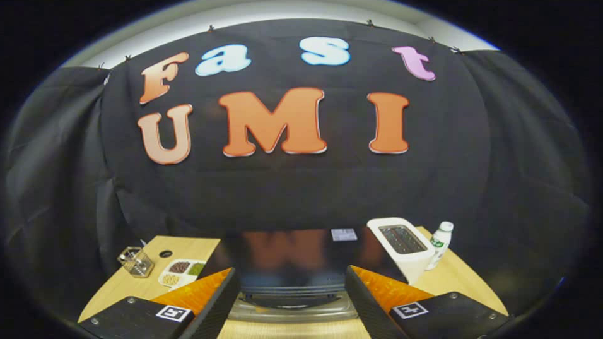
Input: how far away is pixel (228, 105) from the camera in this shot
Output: About 74.5 cm.
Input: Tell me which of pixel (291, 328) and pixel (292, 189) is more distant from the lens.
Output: Pixel (292, 189), by depth.
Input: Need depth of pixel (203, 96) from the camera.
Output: Approximately 72.2 cm.
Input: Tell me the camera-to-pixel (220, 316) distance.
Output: About 7.7 cm from the camera.
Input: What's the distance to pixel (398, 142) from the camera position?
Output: About 77.9 cm from the camera.
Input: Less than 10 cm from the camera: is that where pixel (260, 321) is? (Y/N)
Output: N
